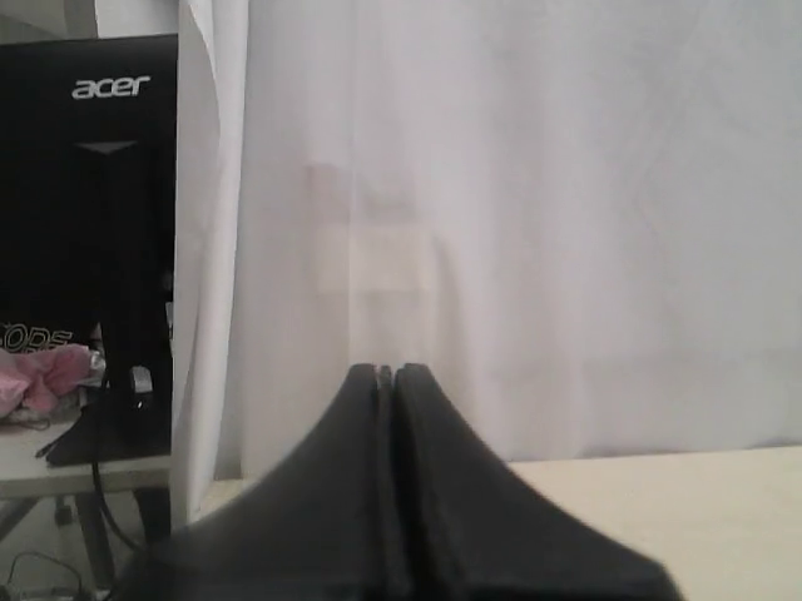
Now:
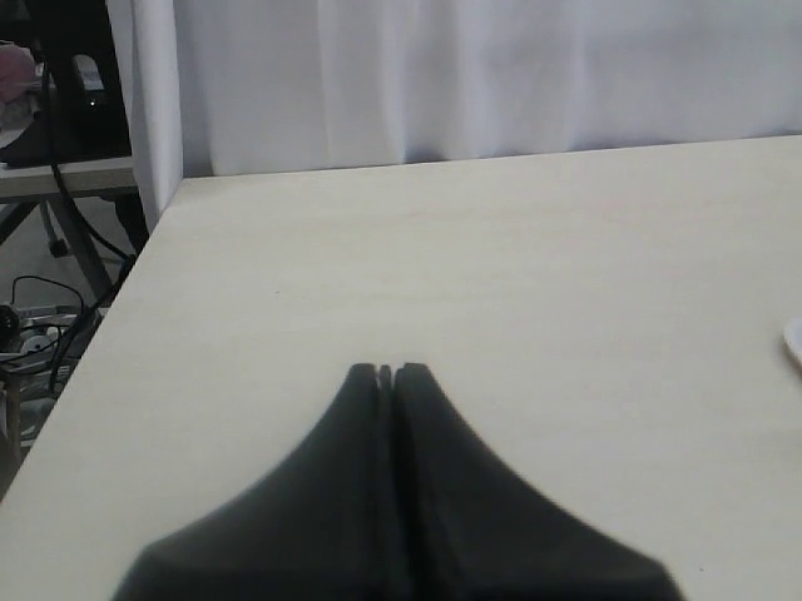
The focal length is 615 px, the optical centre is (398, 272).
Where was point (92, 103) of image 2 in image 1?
[139, 404]
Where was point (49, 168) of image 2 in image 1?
[89, 467]
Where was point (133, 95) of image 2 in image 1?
[182, 409]
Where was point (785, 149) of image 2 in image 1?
[781, 460]
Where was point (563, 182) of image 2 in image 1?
[574, 493]
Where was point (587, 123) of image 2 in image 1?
[590, 431]
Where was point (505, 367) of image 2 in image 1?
out of view
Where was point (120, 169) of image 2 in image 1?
[158, 470]
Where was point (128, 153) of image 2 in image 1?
[167, 452]
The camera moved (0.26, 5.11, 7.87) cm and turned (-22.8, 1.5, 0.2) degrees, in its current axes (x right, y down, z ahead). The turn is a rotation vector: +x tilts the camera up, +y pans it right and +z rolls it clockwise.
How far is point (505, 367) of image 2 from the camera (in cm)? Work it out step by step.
In image 1: out of view, so can't triangulate
Estimated depth ≈ 40.6 cm
